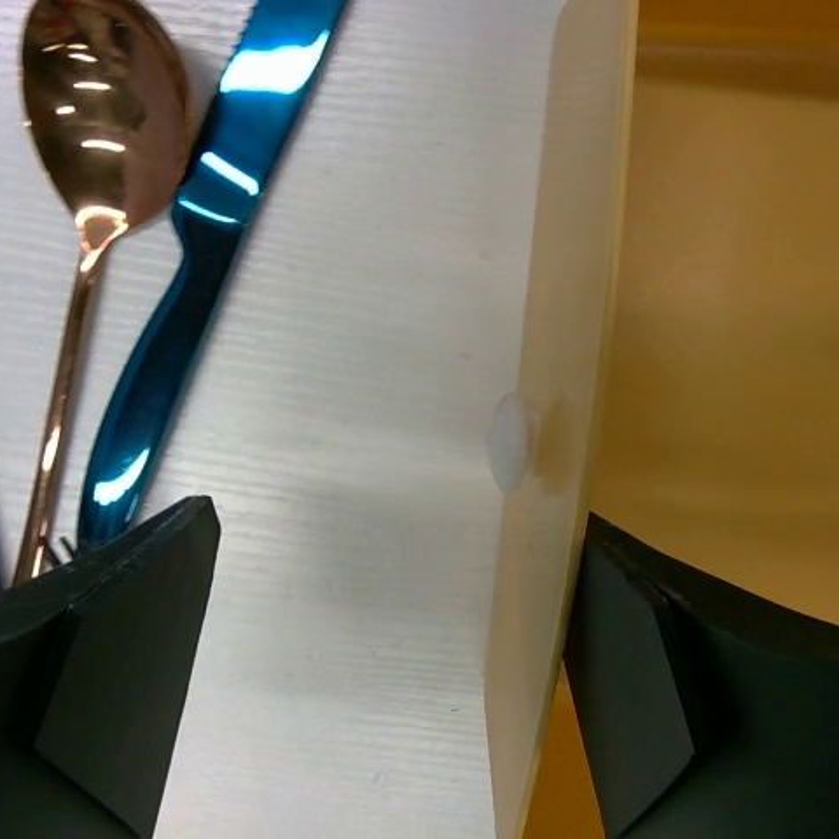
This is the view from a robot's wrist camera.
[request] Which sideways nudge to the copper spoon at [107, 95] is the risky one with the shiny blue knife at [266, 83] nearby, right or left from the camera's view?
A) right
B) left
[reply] A)
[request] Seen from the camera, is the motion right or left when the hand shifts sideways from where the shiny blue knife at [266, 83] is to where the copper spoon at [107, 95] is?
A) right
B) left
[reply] B)
